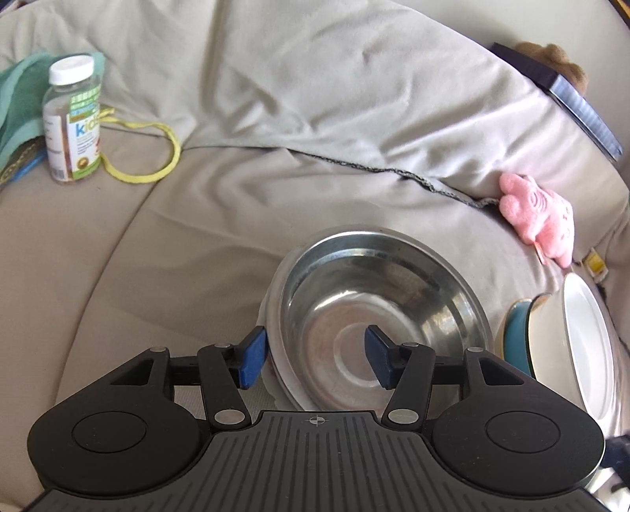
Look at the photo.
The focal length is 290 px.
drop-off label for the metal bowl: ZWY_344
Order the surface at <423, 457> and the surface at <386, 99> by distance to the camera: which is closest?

the surface at <423, 457>

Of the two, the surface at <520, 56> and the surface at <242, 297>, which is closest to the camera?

the surface at <242, 297>

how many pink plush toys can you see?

there is one pink plush toy.

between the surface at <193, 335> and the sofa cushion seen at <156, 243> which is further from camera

the sofa cushion seen at <156, 243>

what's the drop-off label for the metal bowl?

the drop-off label for the metal bowl is ZWY_344.

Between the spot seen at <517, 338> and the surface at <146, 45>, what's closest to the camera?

the spot seen at <517, 338>

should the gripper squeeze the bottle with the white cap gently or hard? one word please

gently

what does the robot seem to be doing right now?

it seems to be reaching down to grab the metal bowl on the couch.

